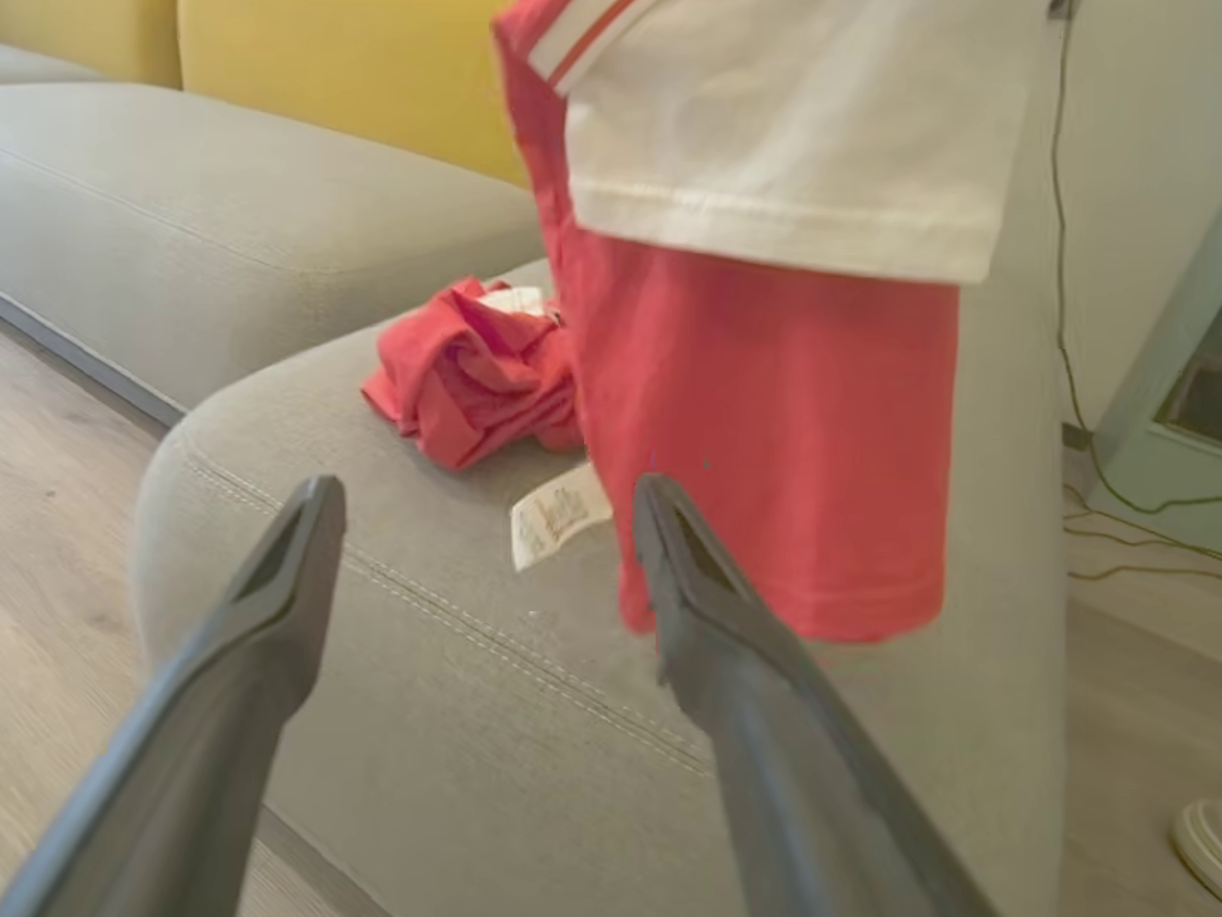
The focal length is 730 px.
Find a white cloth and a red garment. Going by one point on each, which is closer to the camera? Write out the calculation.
White cloth: pixel (793, 46), depth ≈ 19.0 cm
Red garment: pixel (470, 389), depth ≈ 38.0 cm
Depths: 19.0 < 38.0
Closer: white cloth
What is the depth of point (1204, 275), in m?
1.01
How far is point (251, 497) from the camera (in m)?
0.43
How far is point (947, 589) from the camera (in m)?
0.38
